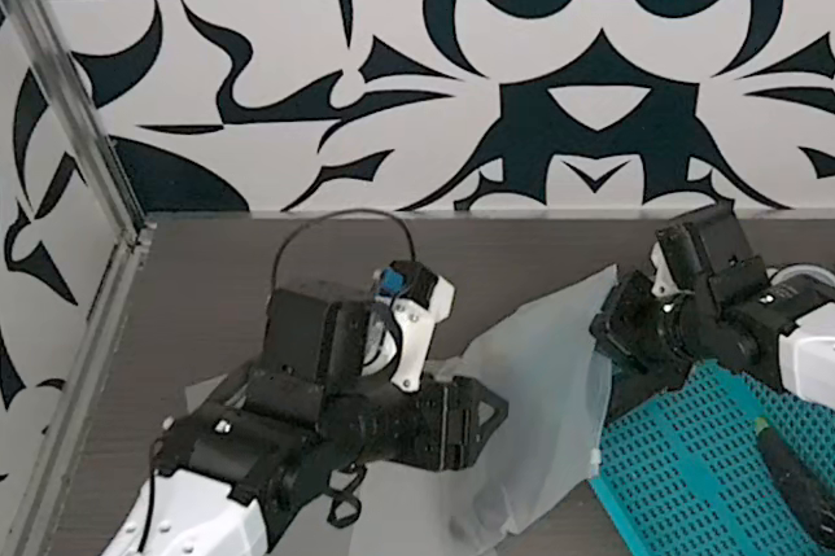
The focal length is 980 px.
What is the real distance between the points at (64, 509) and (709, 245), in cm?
69.0
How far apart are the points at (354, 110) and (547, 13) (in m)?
0.257
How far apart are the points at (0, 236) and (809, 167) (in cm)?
91.3
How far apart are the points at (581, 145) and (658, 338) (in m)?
0.428
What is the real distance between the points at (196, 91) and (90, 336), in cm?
31.9
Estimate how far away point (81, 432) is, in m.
1.052
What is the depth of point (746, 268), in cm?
74.5
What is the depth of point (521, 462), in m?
0.908
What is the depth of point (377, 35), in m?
1.072
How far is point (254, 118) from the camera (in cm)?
113.2
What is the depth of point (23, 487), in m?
1.036
